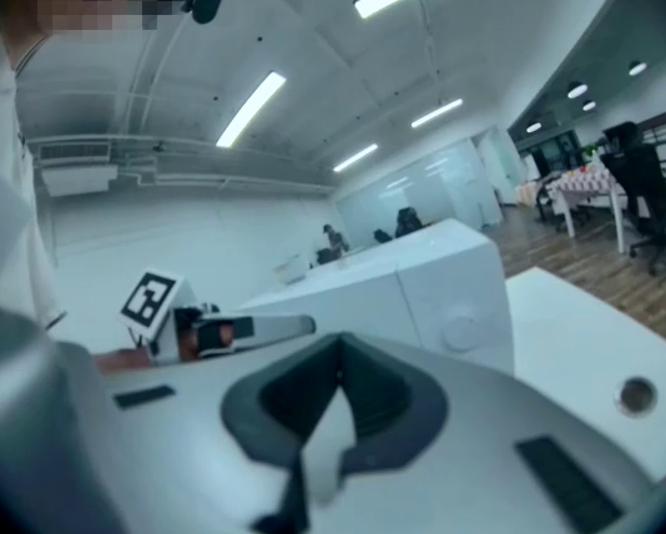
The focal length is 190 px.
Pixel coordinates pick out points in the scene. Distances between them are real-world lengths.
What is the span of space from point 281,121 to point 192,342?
427.9 centimetres

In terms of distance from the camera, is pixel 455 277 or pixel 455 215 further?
pixel 455 215

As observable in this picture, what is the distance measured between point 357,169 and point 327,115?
83.32 inches

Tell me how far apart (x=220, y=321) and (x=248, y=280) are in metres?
3.455

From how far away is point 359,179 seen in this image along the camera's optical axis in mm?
5281

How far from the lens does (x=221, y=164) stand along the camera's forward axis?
294.4 centimetres

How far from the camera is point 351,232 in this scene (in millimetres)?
5764

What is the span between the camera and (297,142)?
13.200 feet

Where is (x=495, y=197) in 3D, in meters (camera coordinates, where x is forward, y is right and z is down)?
(3.509, 4.018, -1.590)

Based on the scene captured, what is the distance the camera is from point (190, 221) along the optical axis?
8.784 feet

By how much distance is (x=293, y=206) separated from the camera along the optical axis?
15.241 ft

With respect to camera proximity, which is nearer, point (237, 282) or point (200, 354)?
point (200, 354)

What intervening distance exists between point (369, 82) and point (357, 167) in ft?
8.707

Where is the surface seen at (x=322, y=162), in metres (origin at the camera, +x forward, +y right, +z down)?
(5.044, -0.334, -3.083)

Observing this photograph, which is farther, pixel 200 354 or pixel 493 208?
pixel 493 208

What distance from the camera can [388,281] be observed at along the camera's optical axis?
208mm

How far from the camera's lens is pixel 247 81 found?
1.825m

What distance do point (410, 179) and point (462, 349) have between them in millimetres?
5391

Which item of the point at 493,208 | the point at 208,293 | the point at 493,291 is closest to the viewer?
the point at 493,291

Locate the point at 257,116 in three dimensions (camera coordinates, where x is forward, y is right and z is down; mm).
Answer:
(2674, -1430, -2715)

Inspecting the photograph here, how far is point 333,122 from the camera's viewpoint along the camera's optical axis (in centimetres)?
368.3

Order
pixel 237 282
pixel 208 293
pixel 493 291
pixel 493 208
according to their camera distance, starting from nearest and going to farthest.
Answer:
pixel 493 291 → pixel 208 293 → pixel 237 282 → pixel 493 208

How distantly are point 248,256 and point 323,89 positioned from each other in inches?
136.31
